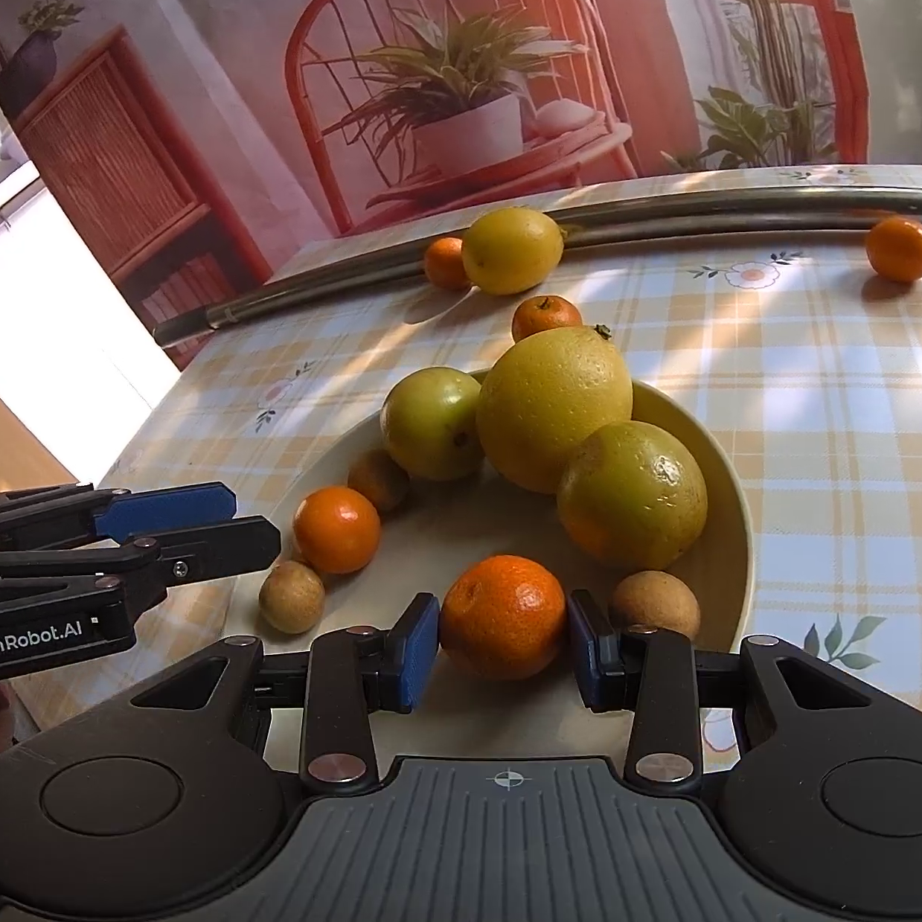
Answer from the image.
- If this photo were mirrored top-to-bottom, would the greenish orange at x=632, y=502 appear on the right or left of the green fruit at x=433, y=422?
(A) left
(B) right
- (B)
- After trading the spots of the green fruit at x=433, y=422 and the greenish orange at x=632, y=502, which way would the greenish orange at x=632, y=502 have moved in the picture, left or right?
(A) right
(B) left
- (B)
